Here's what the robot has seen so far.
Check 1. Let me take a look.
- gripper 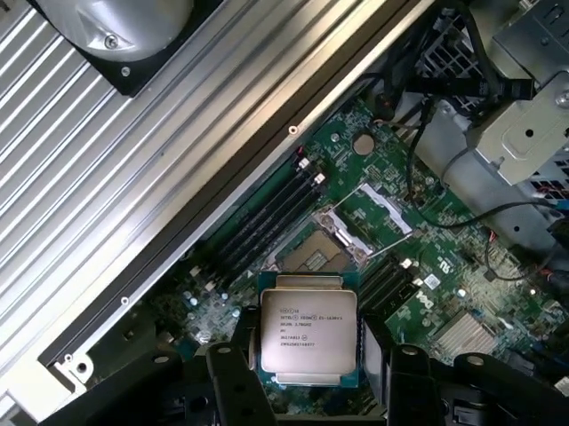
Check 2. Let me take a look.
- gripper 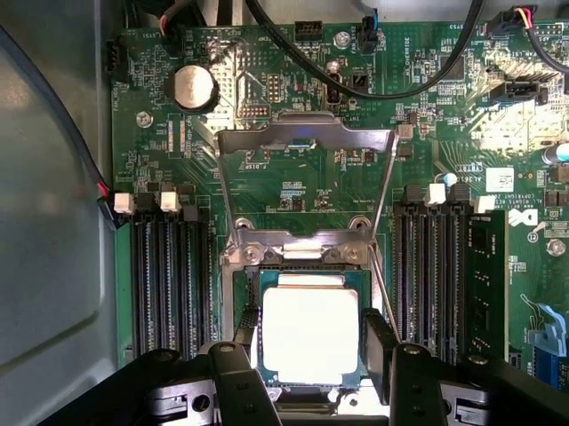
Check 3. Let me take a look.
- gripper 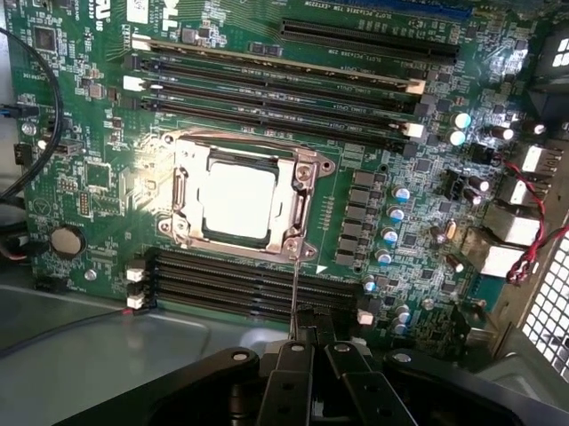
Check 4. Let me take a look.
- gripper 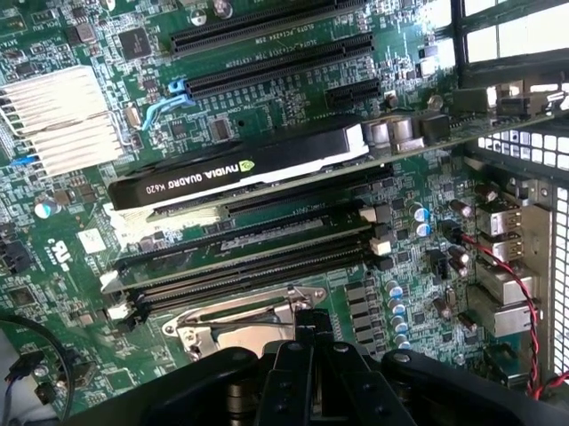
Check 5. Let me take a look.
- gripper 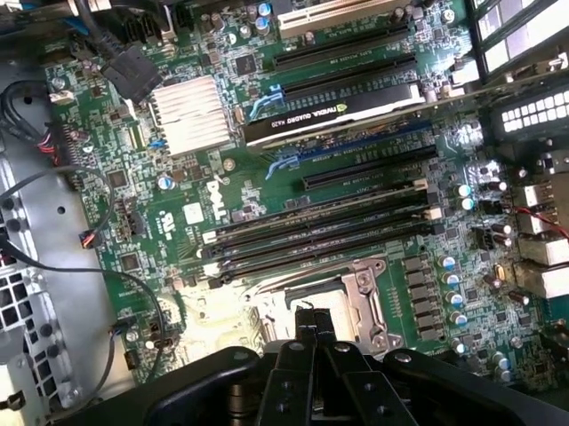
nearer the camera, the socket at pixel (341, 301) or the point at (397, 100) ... The point at (397, 100).
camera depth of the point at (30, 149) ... 25.3 cm.
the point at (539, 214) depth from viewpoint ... 22.4 cm.
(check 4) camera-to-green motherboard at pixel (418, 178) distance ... 19.3 cm.
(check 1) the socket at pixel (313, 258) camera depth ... 34.6 cm.
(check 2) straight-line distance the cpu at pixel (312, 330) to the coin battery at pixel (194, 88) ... 12.0 cm.
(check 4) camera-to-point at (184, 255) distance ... 18.5 cm.
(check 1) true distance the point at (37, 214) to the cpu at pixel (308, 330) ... 37.5 cm.
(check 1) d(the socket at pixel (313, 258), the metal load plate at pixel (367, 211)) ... 7.0 cm.
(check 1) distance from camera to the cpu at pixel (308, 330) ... 14.0 cm.
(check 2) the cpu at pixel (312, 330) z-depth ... 13.7 cm.
